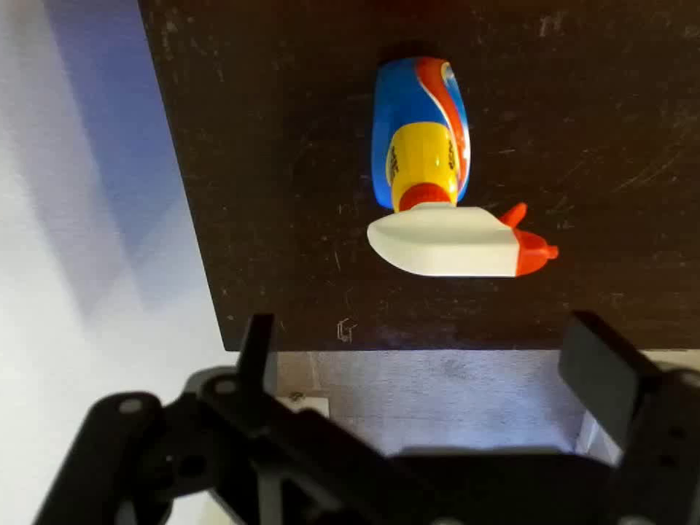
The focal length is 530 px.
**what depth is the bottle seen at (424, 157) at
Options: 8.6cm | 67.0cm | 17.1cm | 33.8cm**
33.8cm

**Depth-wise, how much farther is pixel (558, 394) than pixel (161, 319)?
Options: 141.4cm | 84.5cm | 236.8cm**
84.5cm

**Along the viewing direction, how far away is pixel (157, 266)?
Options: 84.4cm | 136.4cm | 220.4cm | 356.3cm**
84.4cm

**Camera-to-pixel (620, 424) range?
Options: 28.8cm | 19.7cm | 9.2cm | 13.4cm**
13.4cm

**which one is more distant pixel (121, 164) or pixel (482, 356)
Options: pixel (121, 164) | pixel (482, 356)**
pixel (482, 356)

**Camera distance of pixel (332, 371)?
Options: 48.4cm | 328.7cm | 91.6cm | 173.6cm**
173.6cm

